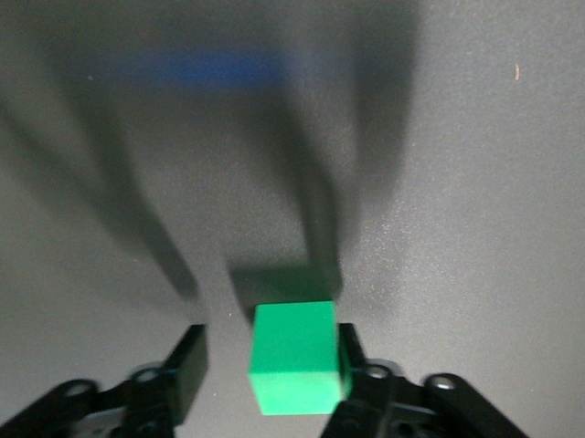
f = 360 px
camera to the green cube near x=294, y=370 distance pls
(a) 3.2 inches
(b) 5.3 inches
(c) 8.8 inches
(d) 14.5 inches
(b)
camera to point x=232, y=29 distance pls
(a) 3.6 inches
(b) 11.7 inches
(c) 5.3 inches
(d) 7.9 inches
(a)
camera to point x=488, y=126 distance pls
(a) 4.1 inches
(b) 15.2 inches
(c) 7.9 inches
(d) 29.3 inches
(a)
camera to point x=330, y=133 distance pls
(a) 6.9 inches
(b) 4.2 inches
(b)
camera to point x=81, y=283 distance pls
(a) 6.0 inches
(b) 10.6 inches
(a)
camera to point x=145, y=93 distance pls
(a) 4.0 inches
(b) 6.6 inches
(a)
